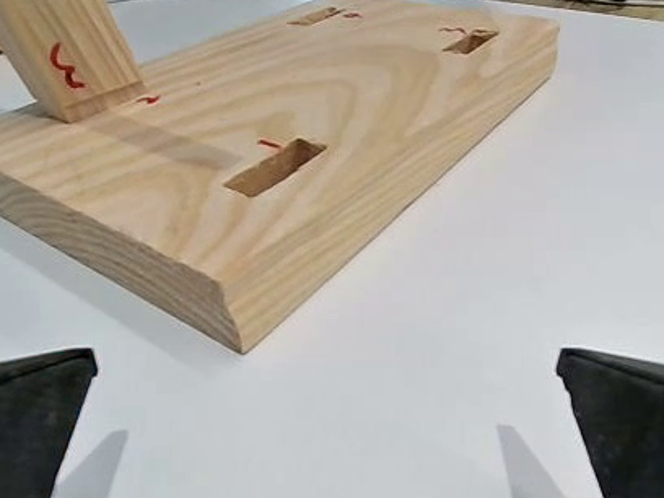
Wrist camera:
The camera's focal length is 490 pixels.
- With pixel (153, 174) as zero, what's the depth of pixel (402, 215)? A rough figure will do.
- 1 inch
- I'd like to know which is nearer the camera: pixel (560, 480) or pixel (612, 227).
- pixel (560, 480)
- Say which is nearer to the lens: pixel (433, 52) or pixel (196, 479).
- pixel (196, 479)
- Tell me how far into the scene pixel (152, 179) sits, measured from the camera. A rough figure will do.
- 6 inches
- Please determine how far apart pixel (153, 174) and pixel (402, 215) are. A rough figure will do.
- 3 inches
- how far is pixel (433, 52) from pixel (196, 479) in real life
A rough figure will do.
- 8 inches
